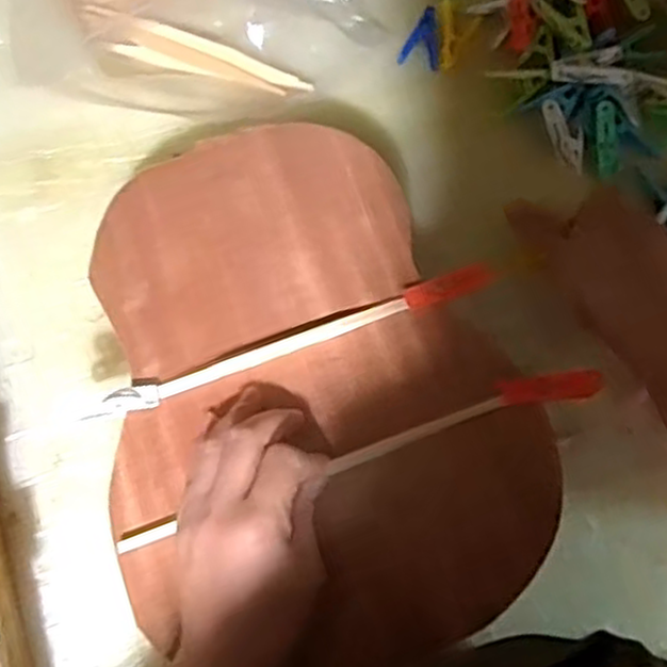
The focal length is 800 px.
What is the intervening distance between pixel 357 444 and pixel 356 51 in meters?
0.303

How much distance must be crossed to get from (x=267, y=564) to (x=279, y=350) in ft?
0.445

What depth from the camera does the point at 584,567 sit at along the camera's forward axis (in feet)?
1.689

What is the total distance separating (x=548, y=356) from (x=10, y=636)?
38.3 cm

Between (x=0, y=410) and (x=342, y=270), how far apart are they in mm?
243

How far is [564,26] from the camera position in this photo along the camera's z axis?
59.7 centimetres

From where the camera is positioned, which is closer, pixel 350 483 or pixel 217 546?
pixel 217 546

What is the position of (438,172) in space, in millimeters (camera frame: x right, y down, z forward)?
(78, -120, 587)

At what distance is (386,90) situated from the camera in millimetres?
592

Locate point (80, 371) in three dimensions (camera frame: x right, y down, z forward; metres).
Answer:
(-0.170, 0.025, 0.533)

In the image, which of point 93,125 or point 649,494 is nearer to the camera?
point 649,494

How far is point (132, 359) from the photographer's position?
47.8cm

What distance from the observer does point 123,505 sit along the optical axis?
454mm

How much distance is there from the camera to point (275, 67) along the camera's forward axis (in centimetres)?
58.4

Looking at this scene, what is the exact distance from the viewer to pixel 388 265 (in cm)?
48.9

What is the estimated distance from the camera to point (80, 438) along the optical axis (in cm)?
52.2

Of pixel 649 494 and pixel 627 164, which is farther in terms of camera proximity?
pixel 627 164

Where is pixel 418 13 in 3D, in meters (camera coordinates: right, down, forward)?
(0.067, -0.254, 0.617)

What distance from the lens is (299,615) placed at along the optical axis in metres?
0.418

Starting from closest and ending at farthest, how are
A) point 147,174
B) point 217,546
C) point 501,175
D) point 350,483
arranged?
point 217,546 < point 350,483 < point 147,174 < point 501,175

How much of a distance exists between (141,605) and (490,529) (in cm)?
19.7

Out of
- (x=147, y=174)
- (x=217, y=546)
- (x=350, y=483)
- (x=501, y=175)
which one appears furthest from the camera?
(x=501, y=175)

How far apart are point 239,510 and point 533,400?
17.8 centimetres
